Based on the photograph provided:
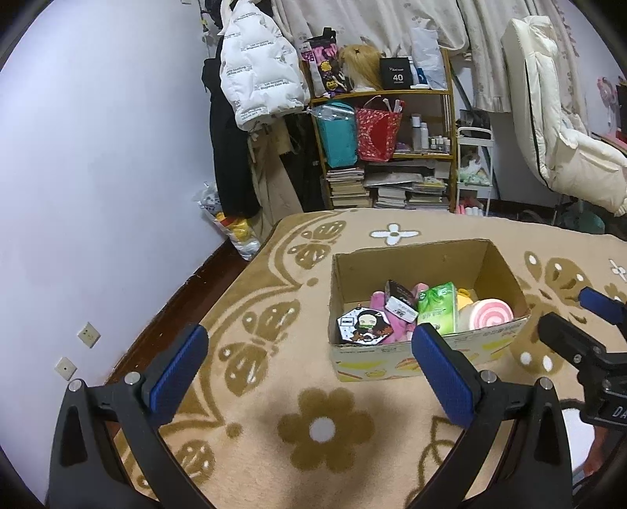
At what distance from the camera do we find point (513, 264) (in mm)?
373

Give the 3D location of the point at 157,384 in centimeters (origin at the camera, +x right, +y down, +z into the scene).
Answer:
(-5.1, 4.3, 6.0)

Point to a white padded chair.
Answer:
(556, 129)

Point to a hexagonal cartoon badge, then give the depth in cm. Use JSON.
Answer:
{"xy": [365, 325], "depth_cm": 27.8}

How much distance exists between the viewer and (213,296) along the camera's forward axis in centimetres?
126.0

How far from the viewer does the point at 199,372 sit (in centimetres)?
34.6

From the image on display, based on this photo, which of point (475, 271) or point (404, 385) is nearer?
point (404, 385)

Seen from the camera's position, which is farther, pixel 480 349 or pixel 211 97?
pixel 211 97

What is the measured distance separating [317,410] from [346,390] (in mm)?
47

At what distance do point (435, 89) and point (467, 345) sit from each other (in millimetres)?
1111

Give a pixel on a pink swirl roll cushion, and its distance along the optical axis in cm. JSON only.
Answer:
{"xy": [486, 315], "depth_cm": 22.6}

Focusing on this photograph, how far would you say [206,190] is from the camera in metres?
1.156

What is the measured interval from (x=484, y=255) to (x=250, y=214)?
3.577 ft

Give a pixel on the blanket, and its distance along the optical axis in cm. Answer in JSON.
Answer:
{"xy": [274, 391], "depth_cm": 29.7}

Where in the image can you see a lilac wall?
[98,175]

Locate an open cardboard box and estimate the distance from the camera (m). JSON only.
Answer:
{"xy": [434, 254], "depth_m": 0.318}

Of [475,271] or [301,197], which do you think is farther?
[301,197]

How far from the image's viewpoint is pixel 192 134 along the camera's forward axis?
3.469 ft

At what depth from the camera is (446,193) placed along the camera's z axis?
3.689 feet

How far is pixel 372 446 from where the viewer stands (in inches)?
8.40

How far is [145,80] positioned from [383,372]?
141.0 centimetres

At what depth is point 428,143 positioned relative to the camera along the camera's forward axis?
105.9 cm

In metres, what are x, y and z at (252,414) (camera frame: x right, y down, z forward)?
(-0.080, 0.218, 0.273)
